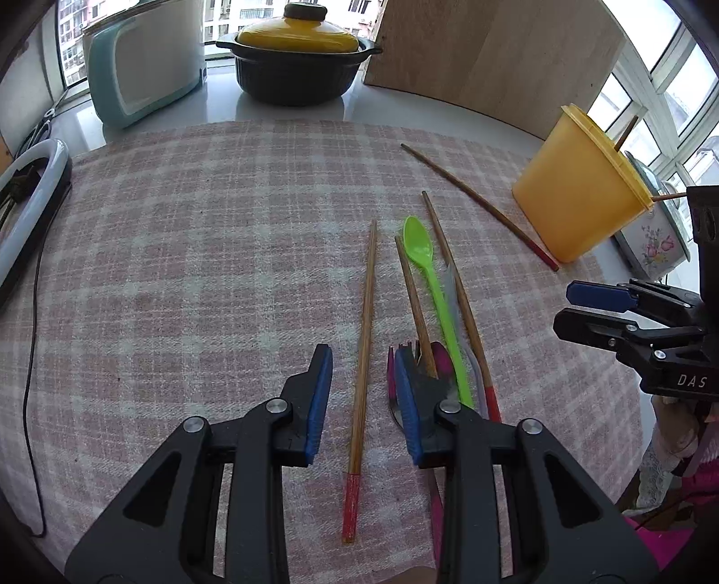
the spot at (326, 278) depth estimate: 182 mm
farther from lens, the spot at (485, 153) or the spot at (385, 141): the spot at (485, 153)
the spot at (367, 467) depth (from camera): 136 mm
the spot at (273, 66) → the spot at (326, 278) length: 225 mm
